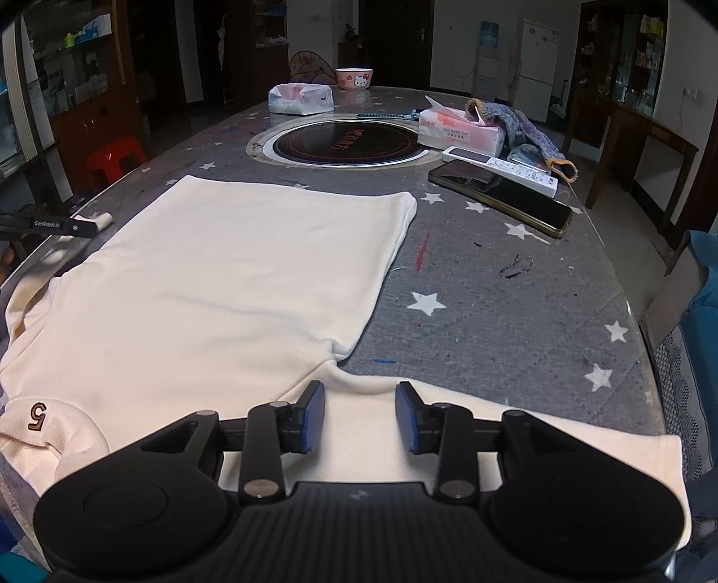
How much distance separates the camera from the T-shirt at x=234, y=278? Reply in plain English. About 22.7 cm from the camera.
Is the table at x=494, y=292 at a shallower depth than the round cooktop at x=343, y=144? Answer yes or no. Yes.
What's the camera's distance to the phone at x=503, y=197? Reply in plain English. Depth: 31.3 cm.
